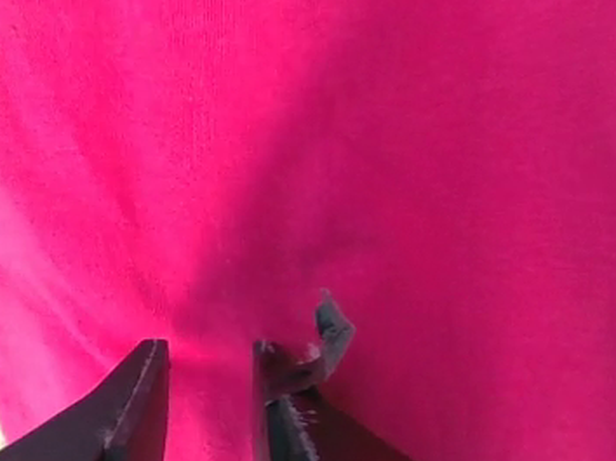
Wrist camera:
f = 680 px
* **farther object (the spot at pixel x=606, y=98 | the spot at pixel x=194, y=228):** the spot at pixel x=194, y=228
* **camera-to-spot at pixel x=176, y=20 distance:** 135 millimetres
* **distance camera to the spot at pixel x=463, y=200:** 130 millimetres
